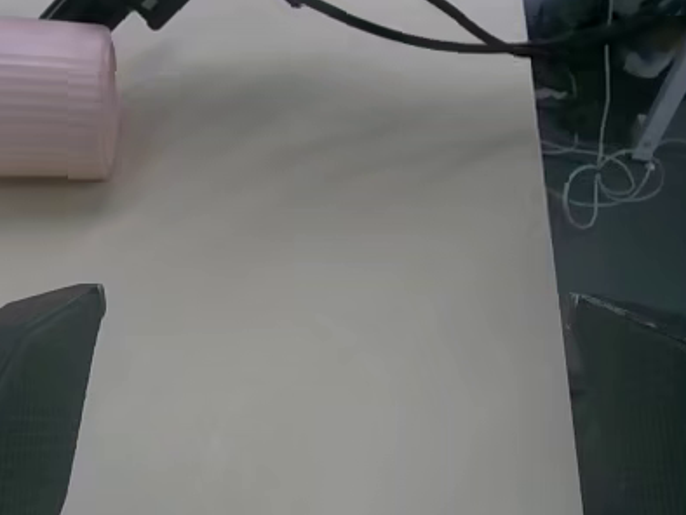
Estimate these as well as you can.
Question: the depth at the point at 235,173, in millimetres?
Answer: 341 millimeters

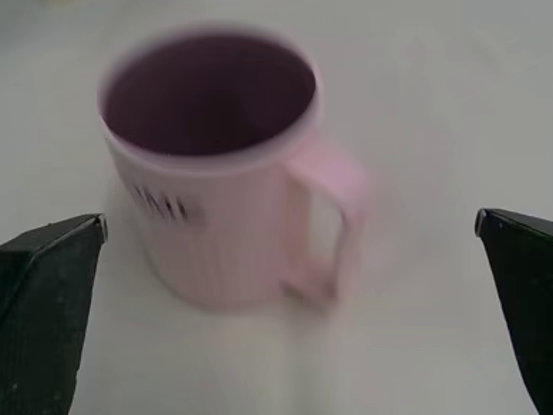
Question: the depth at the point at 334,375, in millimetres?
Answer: 221 millimeters

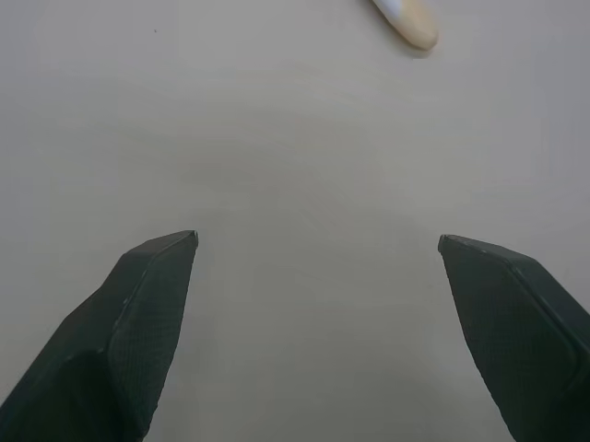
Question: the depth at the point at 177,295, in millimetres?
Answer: 84 millimeters

